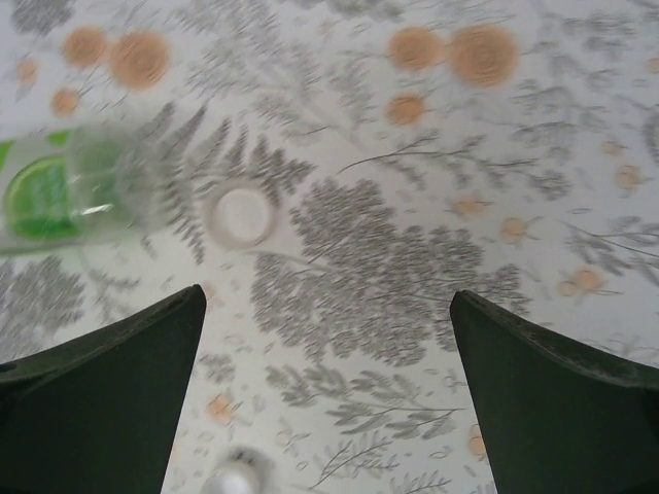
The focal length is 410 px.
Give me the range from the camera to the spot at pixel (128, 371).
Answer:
9.4 cm.
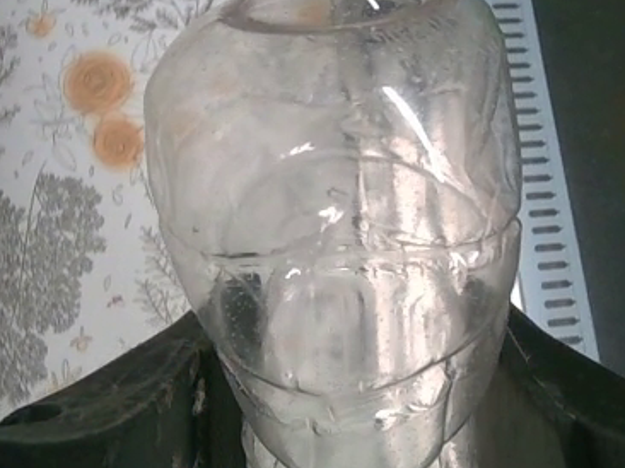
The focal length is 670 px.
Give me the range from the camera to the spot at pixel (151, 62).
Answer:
41.2 cm.
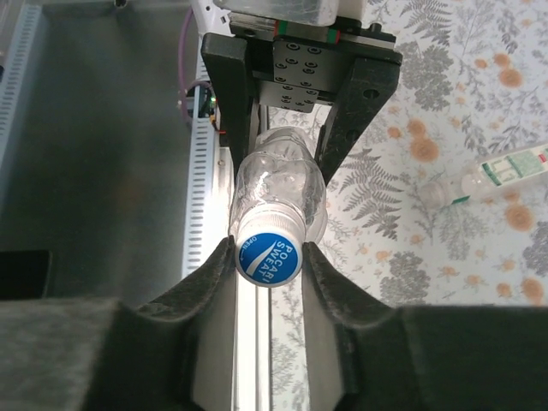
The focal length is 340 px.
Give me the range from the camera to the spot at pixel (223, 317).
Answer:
8.3 cm.
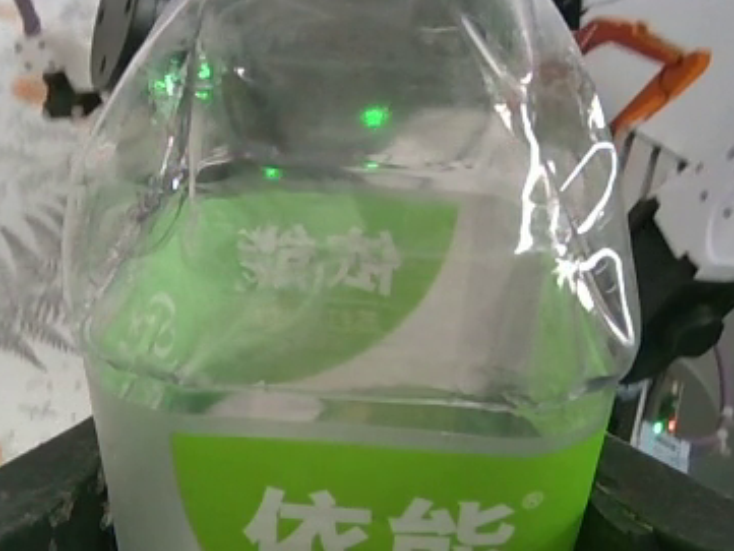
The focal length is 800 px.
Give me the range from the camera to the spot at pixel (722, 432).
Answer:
60.6 cm.
